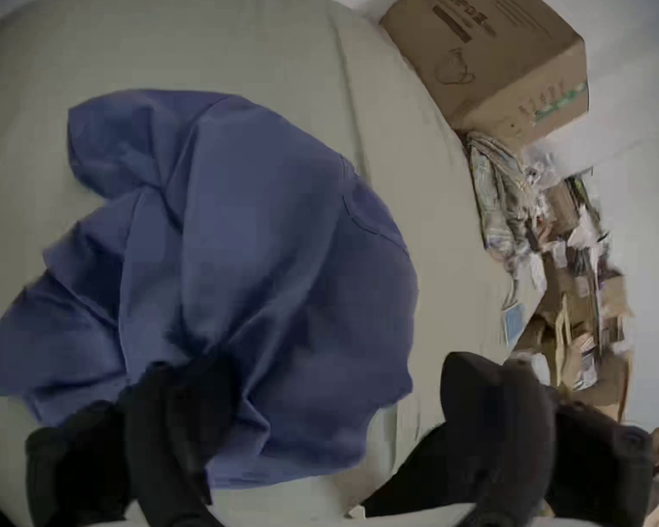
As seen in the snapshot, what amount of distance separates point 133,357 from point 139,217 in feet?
0.289

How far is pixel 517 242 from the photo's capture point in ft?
1.679

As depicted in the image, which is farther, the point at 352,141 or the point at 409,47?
the point at 409,47

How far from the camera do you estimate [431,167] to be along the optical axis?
15.35 inches

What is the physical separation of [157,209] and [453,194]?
459mm

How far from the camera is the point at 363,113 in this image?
313mm

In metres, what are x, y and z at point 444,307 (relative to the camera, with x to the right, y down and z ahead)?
(0.160, 0.063, 0.314)

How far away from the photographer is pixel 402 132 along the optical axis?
363 mm

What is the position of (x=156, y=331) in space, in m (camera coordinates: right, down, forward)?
(-0.108, 0.044, 0.125)

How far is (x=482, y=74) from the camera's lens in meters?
0.436

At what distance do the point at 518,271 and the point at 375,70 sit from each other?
580mm

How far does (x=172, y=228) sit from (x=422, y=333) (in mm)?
277

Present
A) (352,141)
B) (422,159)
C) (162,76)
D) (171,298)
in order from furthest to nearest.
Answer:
(422,159) > (352,141) > (162,76) > (171,298)

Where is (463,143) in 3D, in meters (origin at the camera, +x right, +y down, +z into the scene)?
(0.371, -0.328, 0.555)

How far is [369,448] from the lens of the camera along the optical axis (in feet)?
0.646

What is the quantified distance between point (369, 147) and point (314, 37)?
0.848ft

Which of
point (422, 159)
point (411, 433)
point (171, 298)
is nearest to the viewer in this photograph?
point (171, 298)

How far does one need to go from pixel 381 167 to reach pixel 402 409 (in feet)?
0.974

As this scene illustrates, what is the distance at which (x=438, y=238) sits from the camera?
342mm

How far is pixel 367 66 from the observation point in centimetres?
37.2

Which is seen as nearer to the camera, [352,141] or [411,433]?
[411,433]

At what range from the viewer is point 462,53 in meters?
0.454
